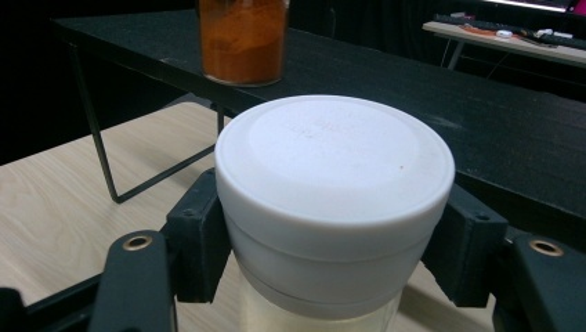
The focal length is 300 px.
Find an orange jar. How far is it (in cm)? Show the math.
Position in the image: (242, 24)
Edge pixels: (201, 42), (284, 42)
Apparent size = 284 - 201 = 83 px
True size ≈ 5.2 cm
Depth = focal length · true size / apparent size = 300 · 5.2 / 83 = 18.8 cm
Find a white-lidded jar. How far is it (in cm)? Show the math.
Position in the image: (335, 168)
Edge pixels: (223, 208), (442, 208)
Apparent size = 442 - 223 = 219 px
True size ≈ 4.8 cm
Depth = focal length · true size / apparent size = 300 · 4.8 / 219 = 6.6 cm
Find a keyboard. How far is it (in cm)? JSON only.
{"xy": [547, 38], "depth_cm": 137.6}
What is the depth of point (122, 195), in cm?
38.5
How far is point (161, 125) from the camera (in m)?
0.557
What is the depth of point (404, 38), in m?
2.083
